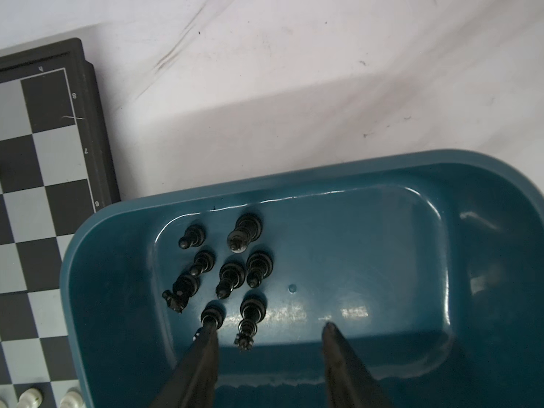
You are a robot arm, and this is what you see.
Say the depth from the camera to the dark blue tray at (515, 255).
Roughly 125mm
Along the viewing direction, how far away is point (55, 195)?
Roughly 177mm
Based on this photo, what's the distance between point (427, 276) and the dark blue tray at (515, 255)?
Roughly 59mm
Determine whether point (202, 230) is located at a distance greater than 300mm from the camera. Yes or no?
No
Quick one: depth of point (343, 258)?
Roughly 181mm
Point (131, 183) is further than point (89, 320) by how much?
Roughly 47mm
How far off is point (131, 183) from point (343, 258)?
Roughly 170mm
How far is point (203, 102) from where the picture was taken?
Roughly 177mm
